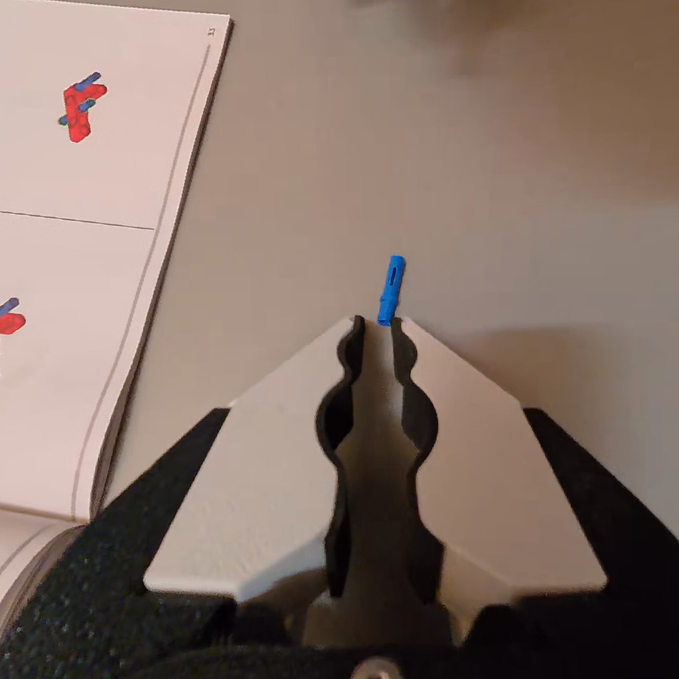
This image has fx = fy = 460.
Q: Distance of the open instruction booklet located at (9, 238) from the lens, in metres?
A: It's roughly 0.177 metres from the lens.
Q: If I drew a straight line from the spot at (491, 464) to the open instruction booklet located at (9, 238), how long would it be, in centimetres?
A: roughly 18.1 centimetres
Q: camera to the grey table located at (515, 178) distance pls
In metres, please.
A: Somewhere near 0.168 metres.
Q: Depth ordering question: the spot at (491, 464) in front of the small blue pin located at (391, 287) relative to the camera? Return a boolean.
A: true
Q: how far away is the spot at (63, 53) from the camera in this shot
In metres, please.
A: 0.203 metres or so.
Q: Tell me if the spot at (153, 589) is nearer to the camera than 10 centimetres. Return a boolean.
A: true
